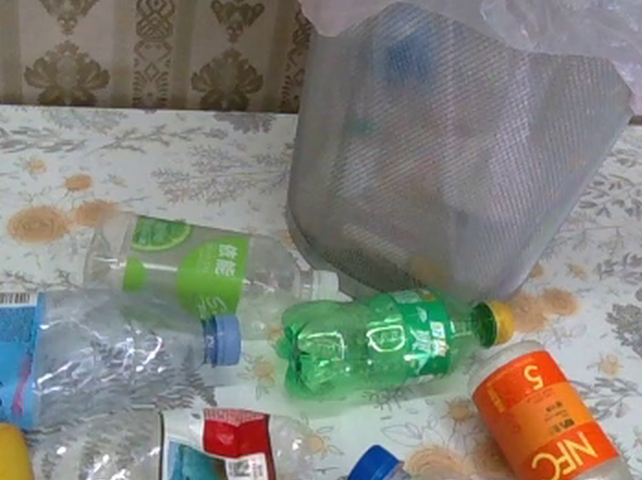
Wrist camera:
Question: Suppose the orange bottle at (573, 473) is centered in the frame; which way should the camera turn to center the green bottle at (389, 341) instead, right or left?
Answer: left

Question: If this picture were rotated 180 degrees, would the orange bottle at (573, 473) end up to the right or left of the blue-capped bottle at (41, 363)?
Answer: left

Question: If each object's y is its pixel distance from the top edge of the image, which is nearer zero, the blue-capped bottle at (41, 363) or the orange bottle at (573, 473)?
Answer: the blue-capped bottle

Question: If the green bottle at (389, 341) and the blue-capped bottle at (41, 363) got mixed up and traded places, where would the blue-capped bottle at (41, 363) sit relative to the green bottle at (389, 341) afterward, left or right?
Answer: right

